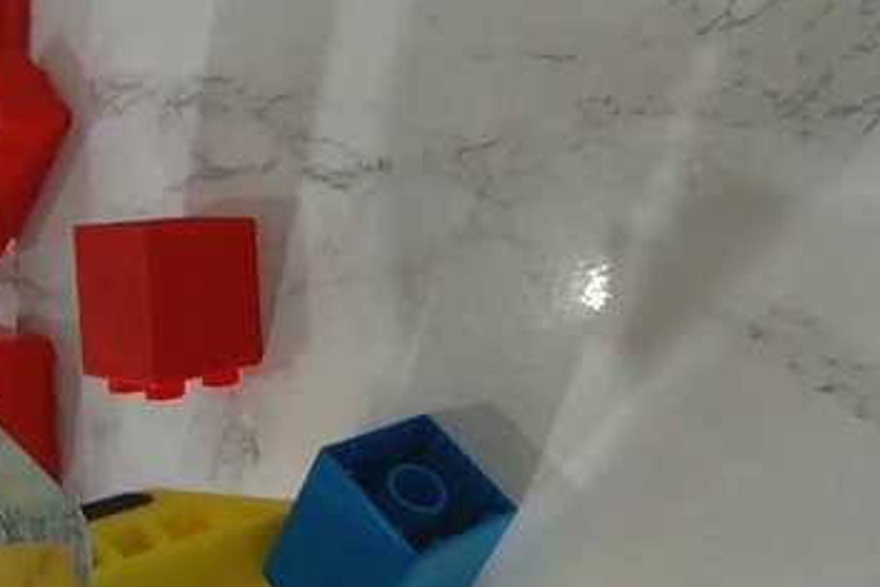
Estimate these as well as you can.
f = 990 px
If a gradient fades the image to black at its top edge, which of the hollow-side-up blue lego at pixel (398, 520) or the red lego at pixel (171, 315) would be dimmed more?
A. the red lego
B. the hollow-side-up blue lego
A.
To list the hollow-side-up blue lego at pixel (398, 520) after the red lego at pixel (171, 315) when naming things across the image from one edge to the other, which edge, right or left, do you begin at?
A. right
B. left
B.
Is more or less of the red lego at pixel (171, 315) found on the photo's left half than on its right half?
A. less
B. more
B.
